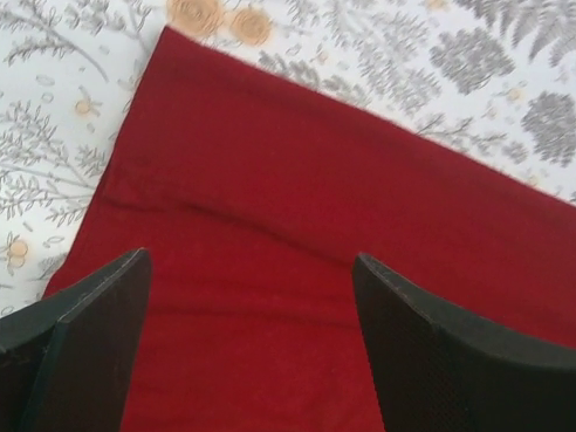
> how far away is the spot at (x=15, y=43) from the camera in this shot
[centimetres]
approx. 27.6 cm
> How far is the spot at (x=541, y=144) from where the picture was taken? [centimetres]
approx. 38.5 cm
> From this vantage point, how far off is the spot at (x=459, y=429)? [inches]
approx. 2.9 in
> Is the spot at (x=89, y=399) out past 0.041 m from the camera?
yep
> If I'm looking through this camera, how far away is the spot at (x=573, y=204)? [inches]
approx. 15.1 in
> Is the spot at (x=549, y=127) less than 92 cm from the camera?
yep
